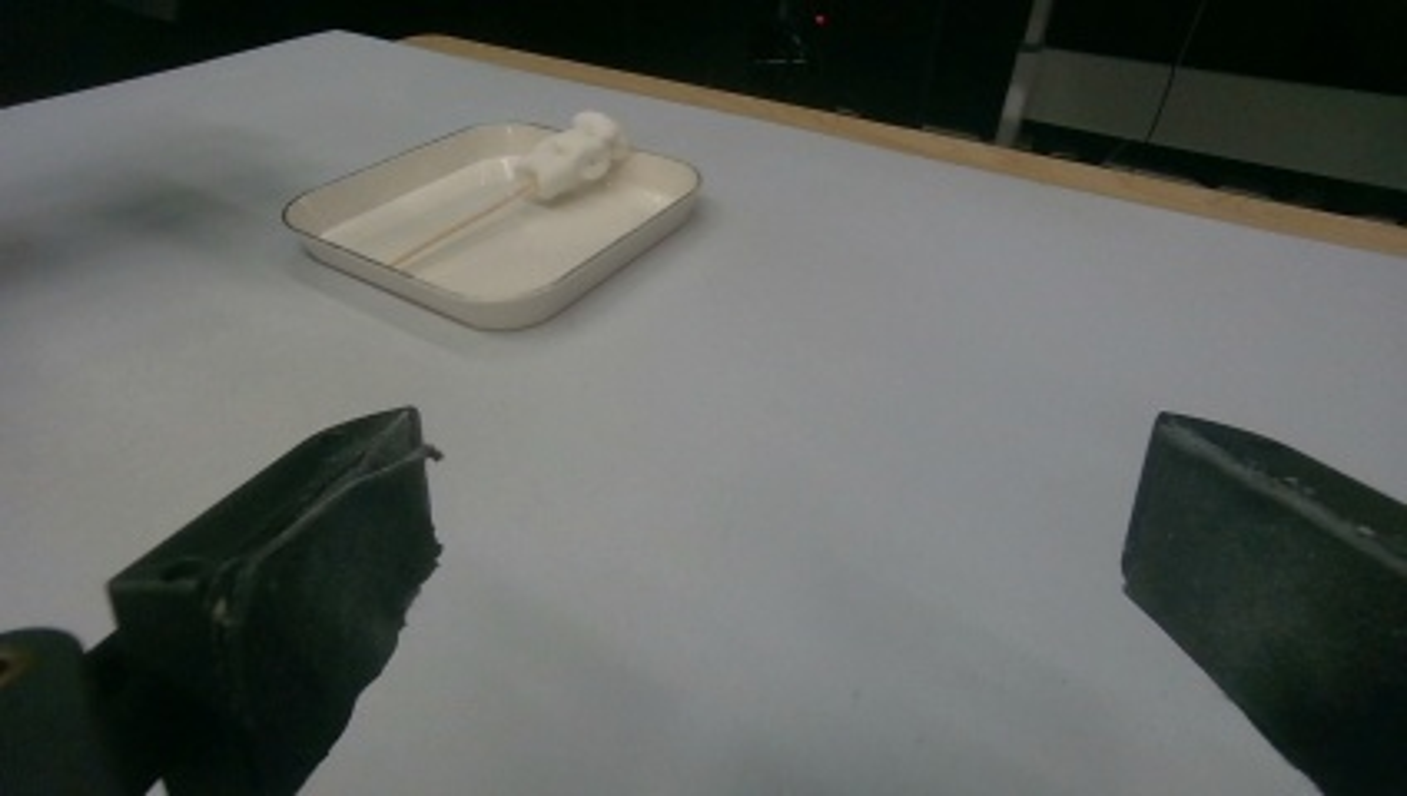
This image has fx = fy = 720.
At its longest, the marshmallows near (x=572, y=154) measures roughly 5.9 centimeters.
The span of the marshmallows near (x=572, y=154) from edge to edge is 2.9 centimeters.
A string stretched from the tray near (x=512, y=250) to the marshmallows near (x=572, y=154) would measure 6.9 centimeters.
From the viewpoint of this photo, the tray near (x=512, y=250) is 32.4 centimeters away.
